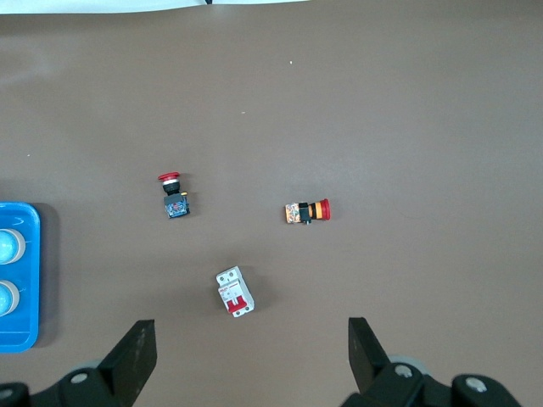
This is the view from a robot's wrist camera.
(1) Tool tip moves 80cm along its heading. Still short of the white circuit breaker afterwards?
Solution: No.
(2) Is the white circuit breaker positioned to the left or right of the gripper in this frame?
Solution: left
